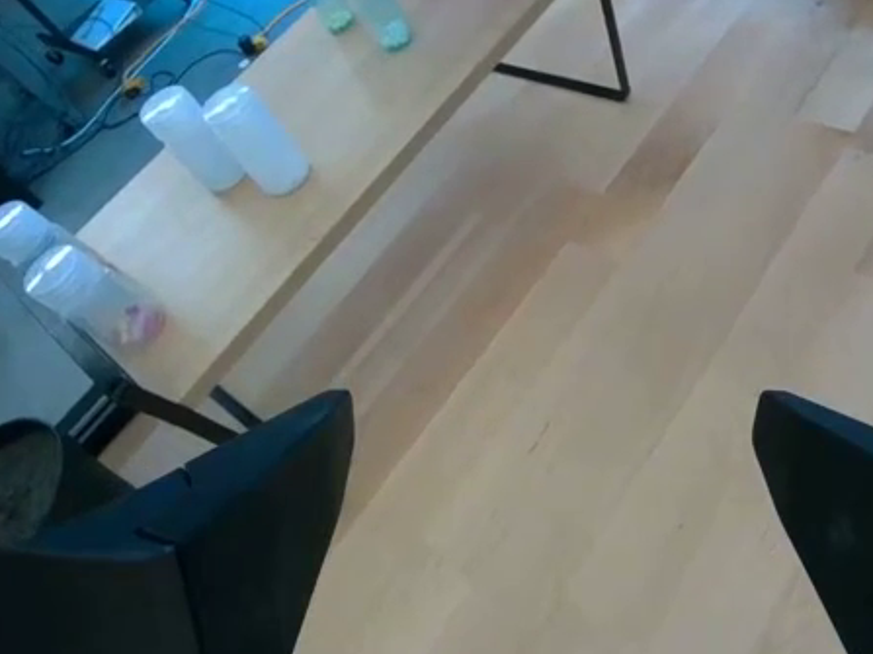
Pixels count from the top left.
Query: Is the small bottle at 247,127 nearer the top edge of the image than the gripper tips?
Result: yes
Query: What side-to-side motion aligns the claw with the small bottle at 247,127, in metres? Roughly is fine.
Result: left by 0.15 metres
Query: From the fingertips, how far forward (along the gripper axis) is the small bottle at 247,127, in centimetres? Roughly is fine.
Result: 27 centimetres
